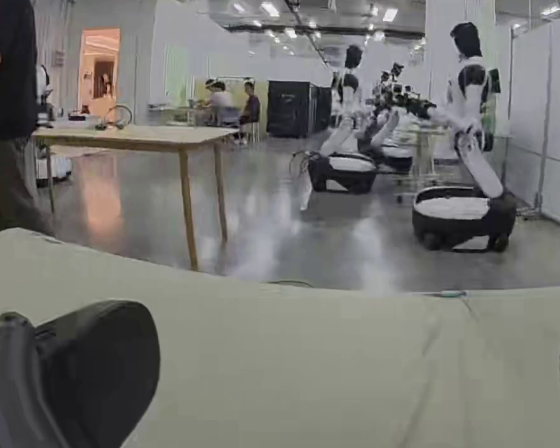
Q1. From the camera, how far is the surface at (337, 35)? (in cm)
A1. 696.8cm

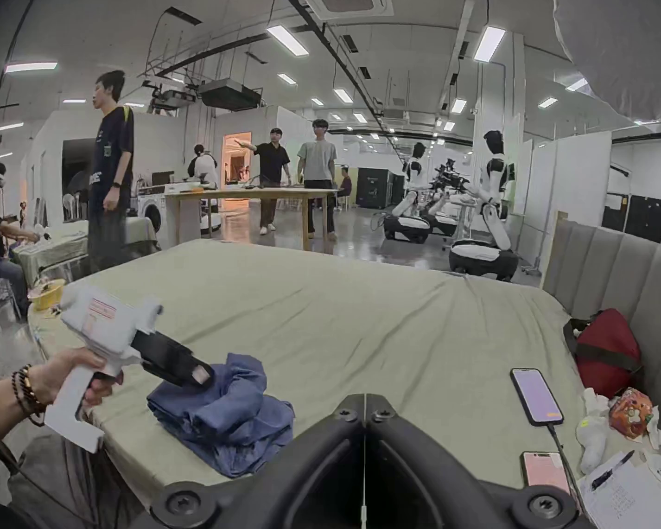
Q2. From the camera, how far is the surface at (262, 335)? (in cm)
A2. 59.3cm

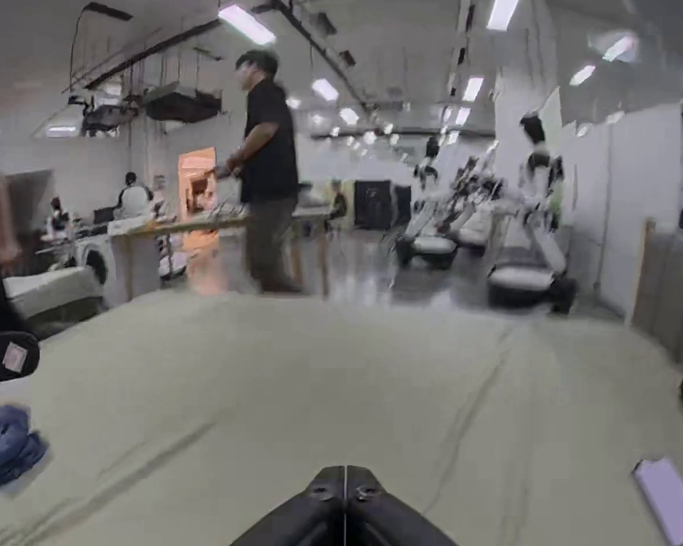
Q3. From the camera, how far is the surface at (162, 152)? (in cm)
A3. 712.6cm

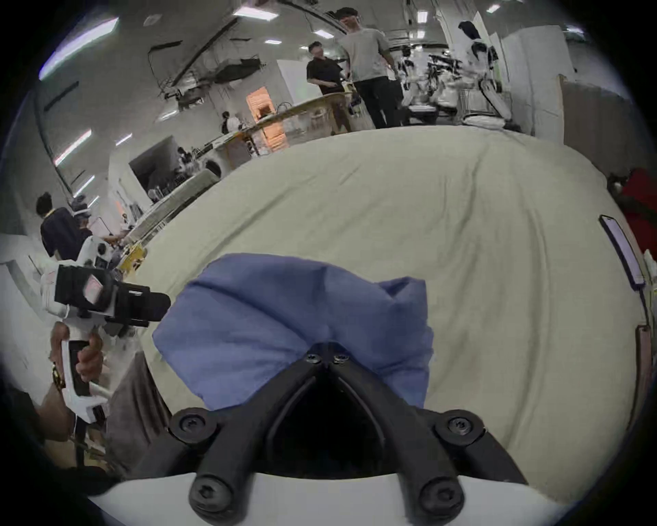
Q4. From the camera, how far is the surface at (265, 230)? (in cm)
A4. 32.2cm

